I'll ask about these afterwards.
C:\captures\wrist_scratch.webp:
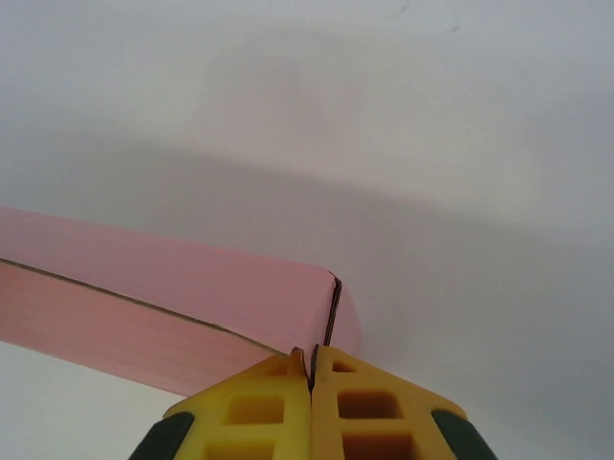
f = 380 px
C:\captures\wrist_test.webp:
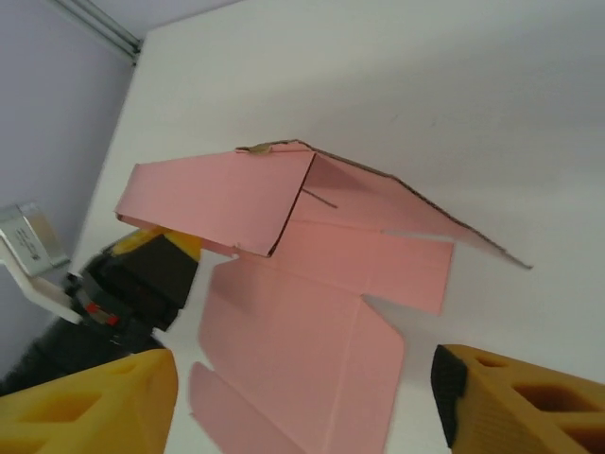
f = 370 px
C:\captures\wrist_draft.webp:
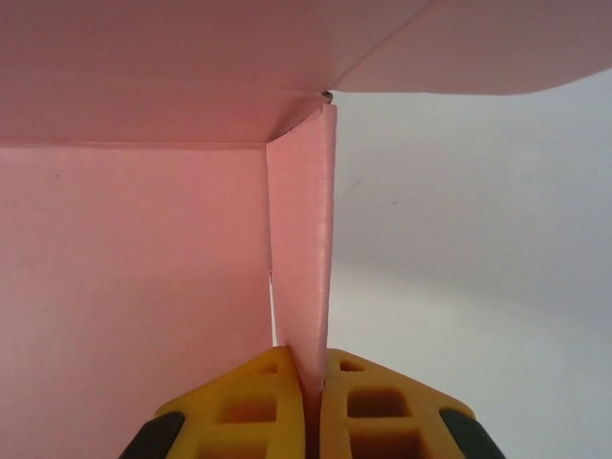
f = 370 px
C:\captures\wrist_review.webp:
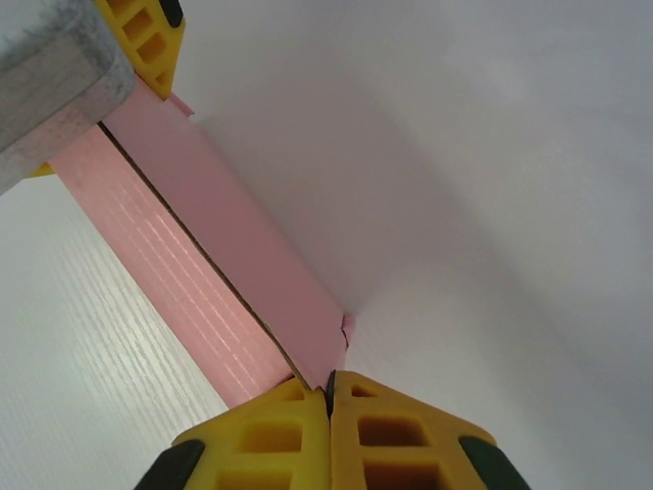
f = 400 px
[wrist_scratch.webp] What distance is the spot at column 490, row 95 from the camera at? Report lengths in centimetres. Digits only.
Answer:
22.3
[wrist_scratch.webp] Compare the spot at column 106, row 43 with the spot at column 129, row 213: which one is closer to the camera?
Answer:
spot at column 129, row 213
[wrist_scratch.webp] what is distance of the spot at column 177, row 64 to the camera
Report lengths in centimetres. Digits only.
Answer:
27.8
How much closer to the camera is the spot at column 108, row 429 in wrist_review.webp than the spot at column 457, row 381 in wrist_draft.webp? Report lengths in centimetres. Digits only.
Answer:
4.7
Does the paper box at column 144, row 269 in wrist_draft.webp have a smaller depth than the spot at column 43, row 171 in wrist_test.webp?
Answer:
Yes.
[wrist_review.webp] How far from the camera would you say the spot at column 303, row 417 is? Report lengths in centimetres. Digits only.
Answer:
7.1
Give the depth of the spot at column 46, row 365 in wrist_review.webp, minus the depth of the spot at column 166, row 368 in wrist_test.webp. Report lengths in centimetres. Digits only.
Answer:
12.8
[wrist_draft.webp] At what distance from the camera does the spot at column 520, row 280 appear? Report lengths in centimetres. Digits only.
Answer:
27.6
